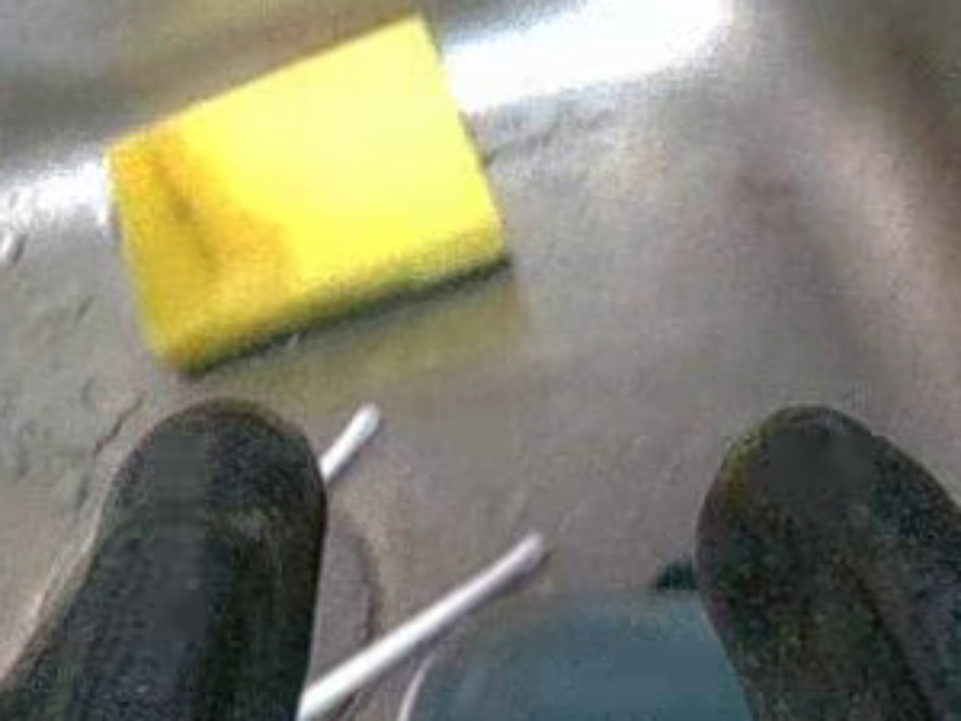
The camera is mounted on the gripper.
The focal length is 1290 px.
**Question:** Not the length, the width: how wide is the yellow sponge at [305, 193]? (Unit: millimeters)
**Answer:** roughly 90 millimeters

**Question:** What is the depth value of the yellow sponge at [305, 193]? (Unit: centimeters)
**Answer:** roughly 30.8 centimeters

